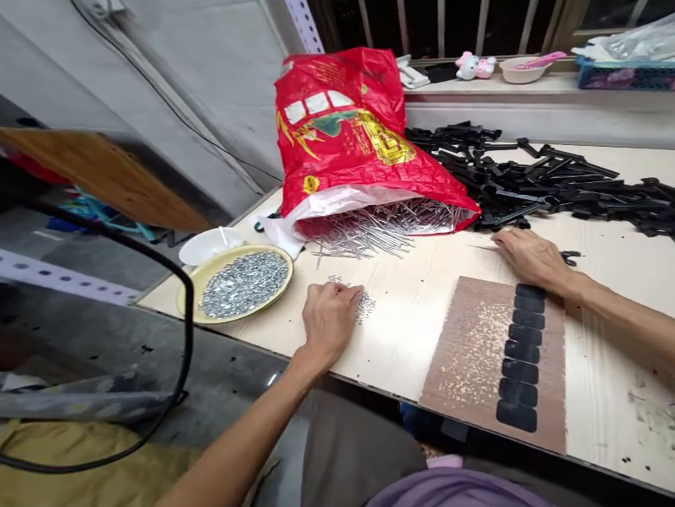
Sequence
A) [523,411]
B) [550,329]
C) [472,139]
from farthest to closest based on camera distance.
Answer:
[472,139], [550,329], [523,411]

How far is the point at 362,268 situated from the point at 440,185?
0.776 feet

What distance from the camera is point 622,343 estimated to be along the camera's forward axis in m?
0.286

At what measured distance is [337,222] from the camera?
0.554 meters

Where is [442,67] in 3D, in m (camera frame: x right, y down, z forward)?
(0.264, -0.639, 0.596)

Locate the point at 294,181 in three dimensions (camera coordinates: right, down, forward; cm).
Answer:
(-8.2, -19.2, 55.3)

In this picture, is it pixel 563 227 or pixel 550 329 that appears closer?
pixel 550 329

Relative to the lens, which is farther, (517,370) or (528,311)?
(528,311)

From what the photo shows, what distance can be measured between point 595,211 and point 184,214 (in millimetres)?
1527

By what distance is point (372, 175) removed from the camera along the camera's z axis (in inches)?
18.95

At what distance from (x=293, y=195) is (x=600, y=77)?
69.7 cm

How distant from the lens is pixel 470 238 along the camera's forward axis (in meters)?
0.457

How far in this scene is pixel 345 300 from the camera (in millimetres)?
380

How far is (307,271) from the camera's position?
0.516 m

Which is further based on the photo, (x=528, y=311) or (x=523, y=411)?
(x=528, y=311)

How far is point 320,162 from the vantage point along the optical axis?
1.822 feet

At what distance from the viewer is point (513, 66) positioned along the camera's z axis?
49.5 cm

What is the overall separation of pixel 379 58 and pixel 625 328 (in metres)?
0.847

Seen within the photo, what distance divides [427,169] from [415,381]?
444 mm

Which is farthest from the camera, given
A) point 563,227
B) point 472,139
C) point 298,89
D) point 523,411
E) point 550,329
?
point 472,139

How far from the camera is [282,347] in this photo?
42.7cm

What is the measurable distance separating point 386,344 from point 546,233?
37.6cm

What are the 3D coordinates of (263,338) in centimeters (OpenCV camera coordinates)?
(-10.3, 16.4, 44.8)
